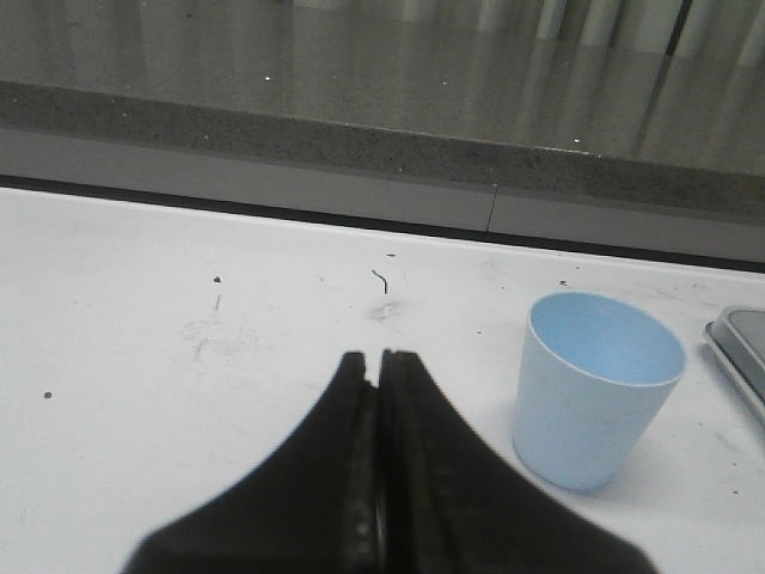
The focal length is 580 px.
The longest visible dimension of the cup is 10.2 cm.
